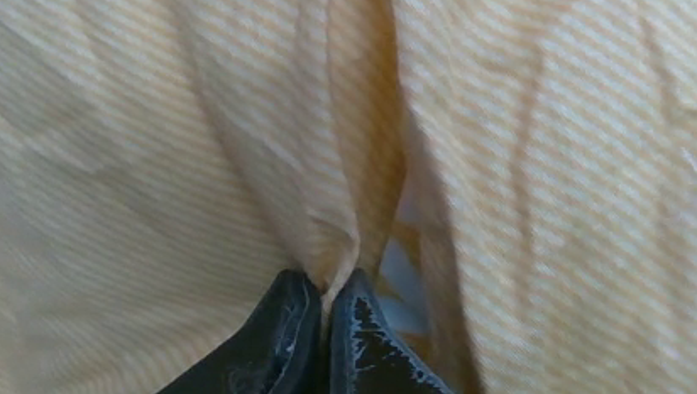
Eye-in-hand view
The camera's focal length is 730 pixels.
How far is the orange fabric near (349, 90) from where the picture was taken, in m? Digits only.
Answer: 0.155
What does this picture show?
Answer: A close-up of dark gripper fingertips pinching a fold of pale orange and white striped cloth.
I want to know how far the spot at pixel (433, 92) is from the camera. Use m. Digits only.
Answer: 0.155
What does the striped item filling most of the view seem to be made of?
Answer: Woven cloth
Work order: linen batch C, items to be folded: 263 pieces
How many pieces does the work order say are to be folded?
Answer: The work order says 263 pieces are to be folded.
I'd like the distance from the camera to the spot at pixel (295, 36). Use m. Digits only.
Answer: 0.148
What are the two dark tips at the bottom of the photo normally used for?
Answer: Gripping and holding things
